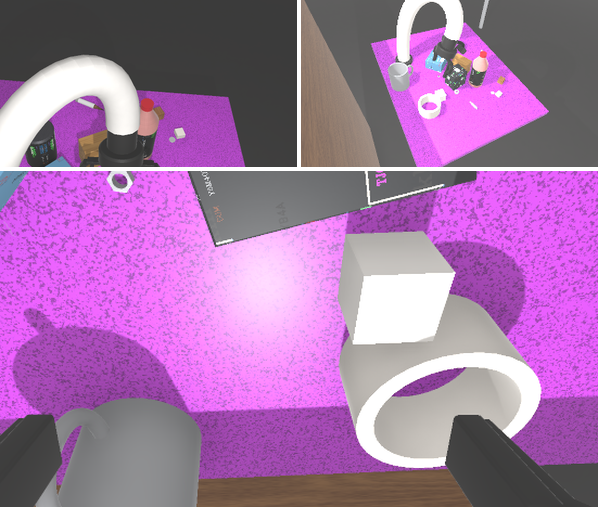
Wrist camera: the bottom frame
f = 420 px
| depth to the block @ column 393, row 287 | 18 centimetres |
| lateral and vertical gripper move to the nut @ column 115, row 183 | 6 centimetres to the left, 6 centimetres up |
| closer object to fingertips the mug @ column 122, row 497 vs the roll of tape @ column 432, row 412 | the mug |
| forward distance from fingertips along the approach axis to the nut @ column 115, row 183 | 10 centimetres |
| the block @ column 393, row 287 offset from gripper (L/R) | 6 centimetres to the right |
